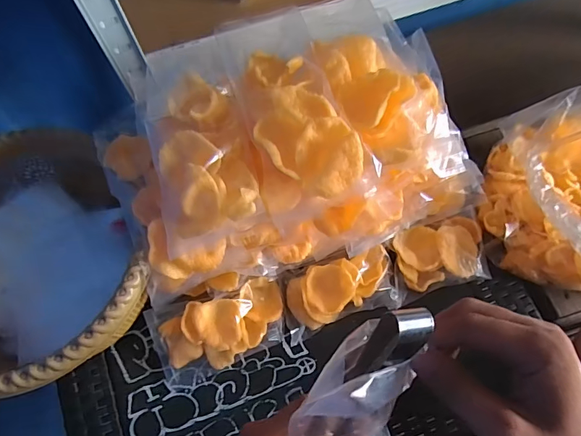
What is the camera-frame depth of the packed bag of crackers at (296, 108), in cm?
37.0
